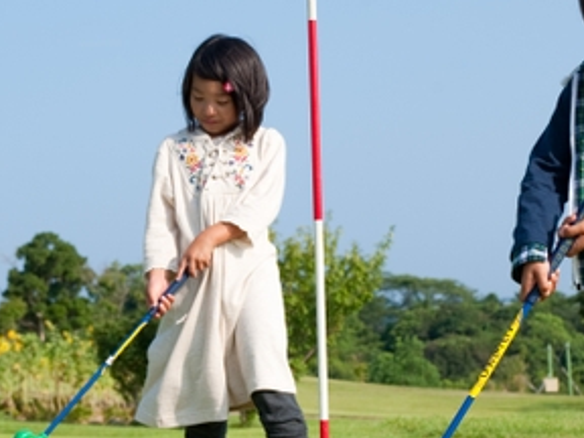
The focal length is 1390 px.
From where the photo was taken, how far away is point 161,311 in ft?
16.6

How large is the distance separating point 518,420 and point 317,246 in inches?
309

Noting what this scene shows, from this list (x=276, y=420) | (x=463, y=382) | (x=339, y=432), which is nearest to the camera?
(x=276, y=420)

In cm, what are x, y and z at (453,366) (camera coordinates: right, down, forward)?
(527, 480, 4534)

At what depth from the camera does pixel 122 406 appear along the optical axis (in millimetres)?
29337

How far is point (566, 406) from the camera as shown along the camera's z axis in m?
29.9

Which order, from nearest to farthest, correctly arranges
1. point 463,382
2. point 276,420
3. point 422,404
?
point 276,420 → point 422,404 → point 463,382

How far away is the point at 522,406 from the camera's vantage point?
1160 inches

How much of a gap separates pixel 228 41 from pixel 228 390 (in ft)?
4.29

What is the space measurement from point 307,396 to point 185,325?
28.6 metres

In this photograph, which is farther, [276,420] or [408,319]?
[408,319]

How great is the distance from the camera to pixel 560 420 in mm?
11731

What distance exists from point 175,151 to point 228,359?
83cm

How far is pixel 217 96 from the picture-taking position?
5.20m

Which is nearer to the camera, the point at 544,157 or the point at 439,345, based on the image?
the point at 544,157

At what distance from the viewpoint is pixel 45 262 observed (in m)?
42.8

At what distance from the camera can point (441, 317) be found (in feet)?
168

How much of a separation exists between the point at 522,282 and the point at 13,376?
90.4 ft

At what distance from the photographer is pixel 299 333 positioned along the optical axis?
80.2 feet

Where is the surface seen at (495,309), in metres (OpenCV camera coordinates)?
(7.29, 3.22, 49.59)

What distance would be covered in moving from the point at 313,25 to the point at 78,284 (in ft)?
133

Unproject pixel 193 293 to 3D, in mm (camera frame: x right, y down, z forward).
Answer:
(-366, 275, 5166)

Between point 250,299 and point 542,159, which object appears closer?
point 542,159
